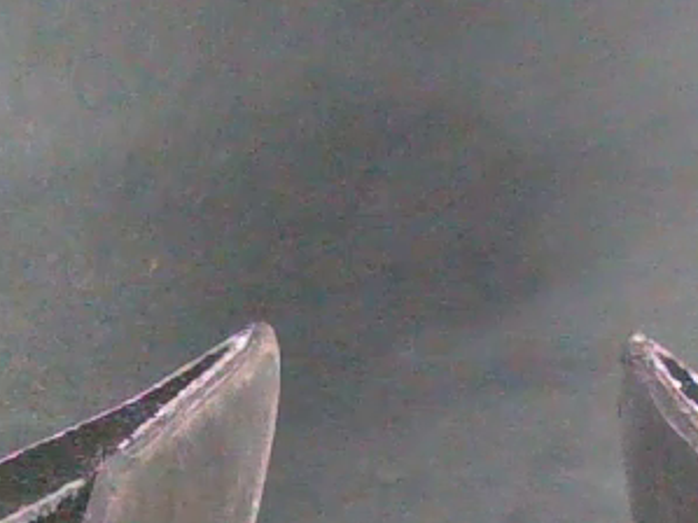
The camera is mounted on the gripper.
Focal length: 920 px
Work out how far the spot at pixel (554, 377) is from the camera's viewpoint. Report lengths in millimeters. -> 208 mm
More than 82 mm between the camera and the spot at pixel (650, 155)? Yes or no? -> yes
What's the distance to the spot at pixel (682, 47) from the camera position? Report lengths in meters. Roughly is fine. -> 0.20 m
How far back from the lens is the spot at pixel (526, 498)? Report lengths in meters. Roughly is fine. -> 0.21 m
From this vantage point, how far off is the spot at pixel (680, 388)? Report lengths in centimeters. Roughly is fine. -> 11 cm
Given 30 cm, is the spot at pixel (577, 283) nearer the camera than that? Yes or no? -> yes
